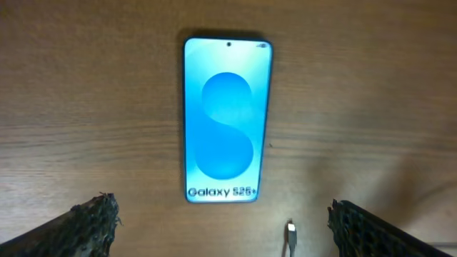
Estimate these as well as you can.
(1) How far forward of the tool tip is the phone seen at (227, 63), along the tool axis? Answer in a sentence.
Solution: Only counting the approach direction, the phone seen at (227, 63) is forward of the fingertip plane by 12.7 centimeters.
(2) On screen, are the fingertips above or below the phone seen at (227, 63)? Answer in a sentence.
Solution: The fingertips appear below the phone seen at (227, 63) in the photo.
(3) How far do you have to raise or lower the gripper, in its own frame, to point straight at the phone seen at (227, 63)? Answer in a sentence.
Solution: The up/down move of the end effector in its own frame that lines it up with the phone seen at (227, 63) is 3.6 centimeters up.
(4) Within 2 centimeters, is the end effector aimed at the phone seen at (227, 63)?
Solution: no
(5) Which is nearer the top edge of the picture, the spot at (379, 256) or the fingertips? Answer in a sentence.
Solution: The fingertips are nearer the top of the picture than the spot at (379, 256).
